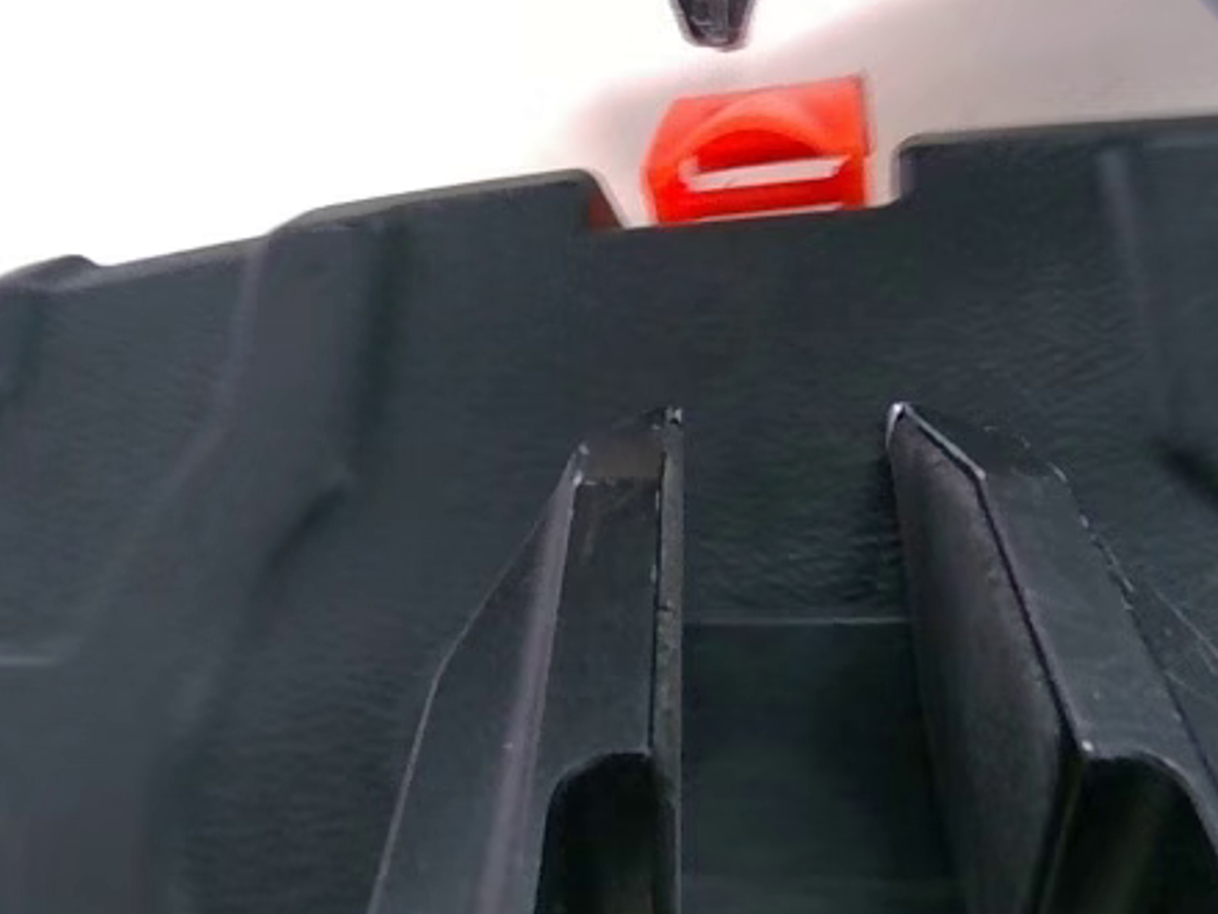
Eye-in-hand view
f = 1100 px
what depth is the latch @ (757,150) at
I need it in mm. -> approx. 130mm
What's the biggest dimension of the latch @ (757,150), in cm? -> approx. 2.8cm
